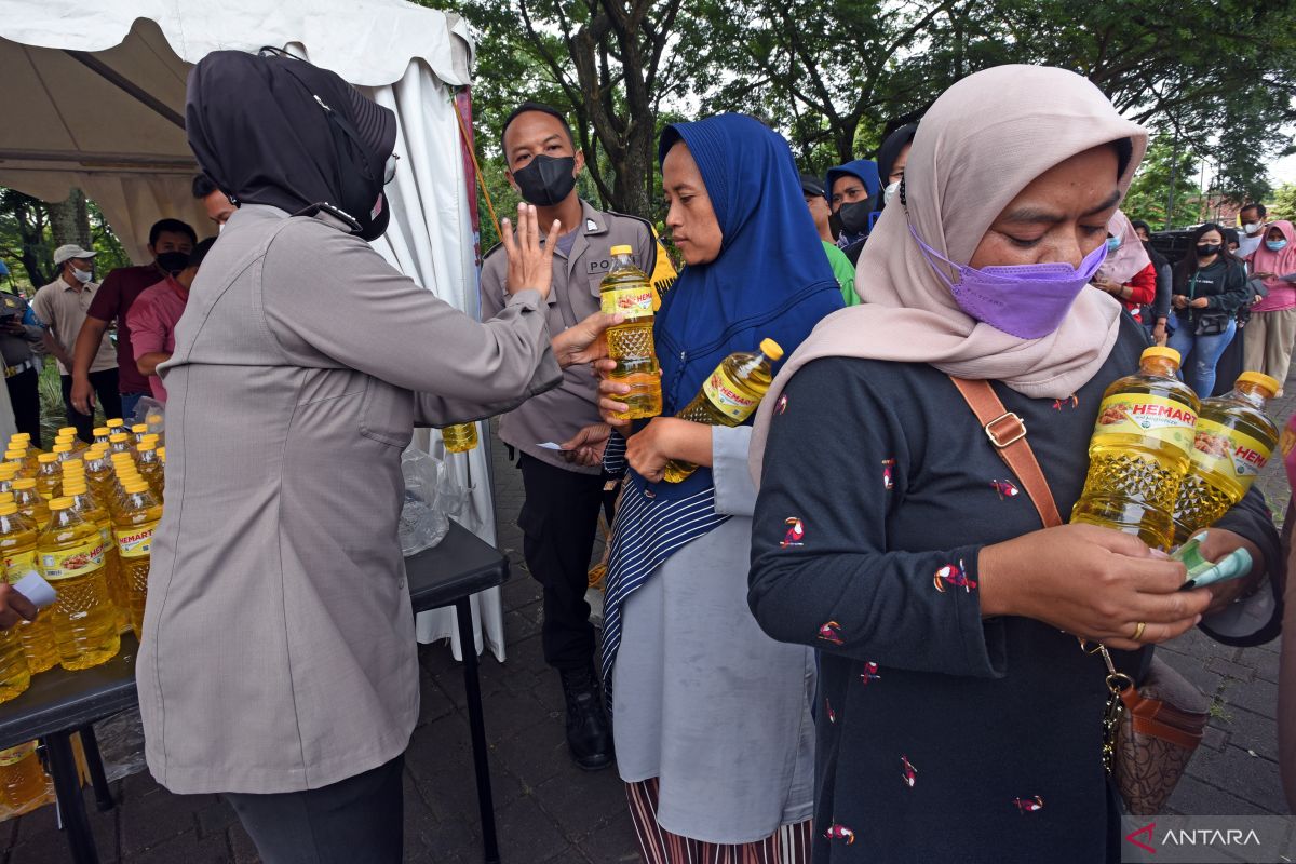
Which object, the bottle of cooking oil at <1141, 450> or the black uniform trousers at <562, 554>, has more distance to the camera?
The black uniform trousers.

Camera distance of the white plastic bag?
170 centimeters.

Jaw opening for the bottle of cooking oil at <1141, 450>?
9 centimeters.

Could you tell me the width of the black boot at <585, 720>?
9 centimeters.

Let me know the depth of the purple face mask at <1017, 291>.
84 centimeters.

